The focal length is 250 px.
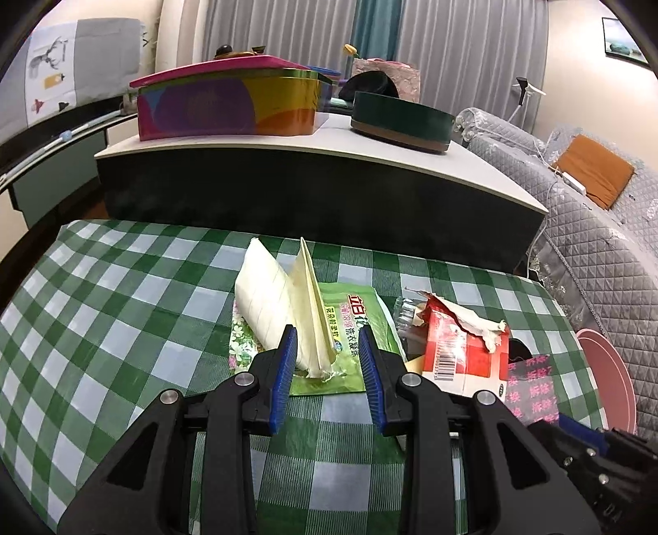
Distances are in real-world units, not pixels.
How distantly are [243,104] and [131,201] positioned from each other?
18.8cm

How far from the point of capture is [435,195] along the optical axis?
0.222 meters

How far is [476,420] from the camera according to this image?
2.27 inches

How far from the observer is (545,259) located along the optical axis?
653 millimetres

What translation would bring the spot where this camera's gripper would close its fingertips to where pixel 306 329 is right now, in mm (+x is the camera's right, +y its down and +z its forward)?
(-13, 0, 13)

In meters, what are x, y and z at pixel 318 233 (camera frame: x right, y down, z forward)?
(-0.011, -0.037, 0.261)

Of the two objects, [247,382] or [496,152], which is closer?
[247,382]

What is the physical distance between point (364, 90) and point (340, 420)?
2.145 ft

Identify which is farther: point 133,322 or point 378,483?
point 133,322

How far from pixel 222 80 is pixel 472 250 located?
329 mm

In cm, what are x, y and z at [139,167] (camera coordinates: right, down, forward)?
(-22.2, -11.8, 21.6)

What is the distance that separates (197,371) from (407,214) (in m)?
0.227

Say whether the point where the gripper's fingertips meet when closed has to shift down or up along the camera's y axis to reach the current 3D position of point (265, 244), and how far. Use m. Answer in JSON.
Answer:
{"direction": "up", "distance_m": 0.059}

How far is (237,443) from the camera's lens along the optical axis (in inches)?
2.01

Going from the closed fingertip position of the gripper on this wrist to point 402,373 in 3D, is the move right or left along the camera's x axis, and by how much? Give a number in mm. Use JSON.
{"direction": "right", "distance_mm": 27}

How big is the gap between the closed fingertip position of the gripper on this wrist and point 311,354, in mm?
19

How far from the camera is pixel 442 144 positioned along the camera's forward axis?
27.6cm

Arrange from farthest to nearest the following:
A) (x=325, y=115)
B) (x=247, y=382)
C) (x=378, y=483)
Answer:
1. (x=325, y=115)
2. (x=378, y=483)
3. (x=247, y=382)

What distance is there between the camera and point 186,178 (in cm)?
22.7

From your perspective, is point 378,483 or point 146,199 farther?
point 146,199

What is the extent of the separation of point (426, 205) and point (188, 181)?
24.8 centimetres

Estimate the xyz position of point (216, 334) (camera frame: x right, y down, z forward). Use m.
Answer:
(-0.082, 0.048, 0.167)

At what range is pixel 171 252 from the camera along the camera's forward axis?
223 mm

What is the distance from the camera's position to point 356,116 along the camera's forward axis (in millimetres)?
281

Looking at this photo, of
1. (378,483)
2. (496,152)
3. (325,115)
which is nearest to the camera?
(378,483)

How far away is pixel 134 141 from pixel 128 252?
161mm

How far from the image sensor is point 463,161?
289 mm
